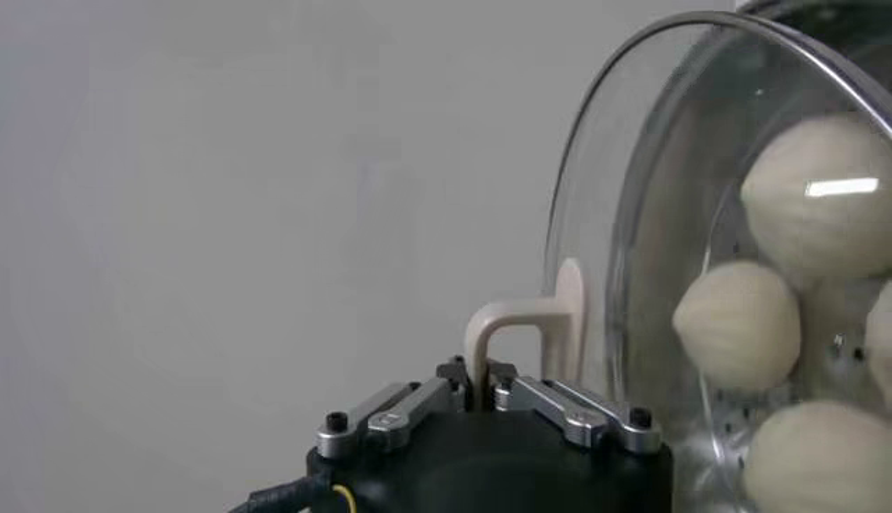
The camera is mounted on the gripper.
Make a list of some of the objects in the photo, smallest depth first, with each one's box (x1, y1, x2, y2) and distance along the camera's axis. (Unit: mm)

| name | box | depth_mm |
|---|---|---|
| white steamed bun | [743, 401, 892, 513] | 190 |
| white steamed bun | [741, 113, 892, 277] | 196 |
| white steamed bun | [672, 262, 800, 392] | 257 |

